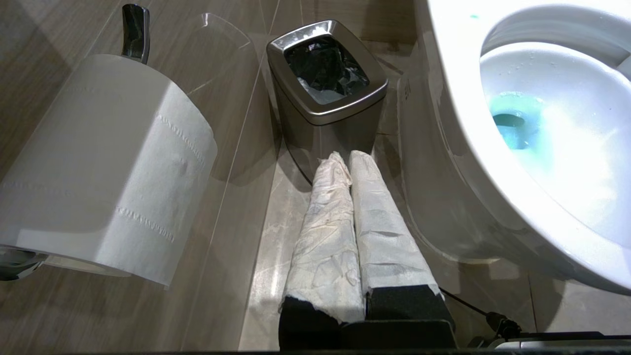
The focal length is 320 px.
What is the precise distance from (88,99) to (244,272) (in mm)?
554

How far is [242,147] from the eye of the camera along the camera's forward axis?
57.2cm

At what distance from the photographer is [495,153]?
1.218ft

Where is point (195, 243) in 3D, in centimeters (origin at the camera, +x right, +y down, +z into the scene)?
(-16.3, 8.3, 42.5)

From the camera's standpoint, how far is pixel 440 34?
0.468 m

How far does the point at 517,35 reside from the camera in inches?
20.04

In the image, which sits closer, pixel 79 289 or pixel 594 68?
pixel 79 289

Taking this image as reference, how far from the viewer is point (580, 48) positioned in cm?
52.2

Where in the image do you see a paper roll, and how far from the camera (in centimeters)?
(103, 163), 14.4 centimeters

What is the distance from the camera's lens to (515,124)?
62.3 centimetres

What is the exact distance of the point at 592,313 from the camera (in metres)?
0.669

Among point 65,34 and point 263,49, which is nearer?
point 65,34

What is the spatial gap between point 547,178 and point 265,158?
556 mm

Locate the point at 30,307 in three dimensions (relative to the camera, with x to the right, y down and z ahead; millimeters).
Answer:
(-184, 80, 202)

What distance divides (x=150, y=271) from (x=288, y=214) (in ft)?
2.056

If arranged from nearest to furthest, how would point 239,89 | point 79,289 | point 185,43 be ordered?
point 79,289
point 185,43
point 239,89

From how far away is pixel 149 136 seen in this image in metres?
0.158

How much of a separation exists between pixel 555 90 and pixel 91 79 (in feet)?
2.248
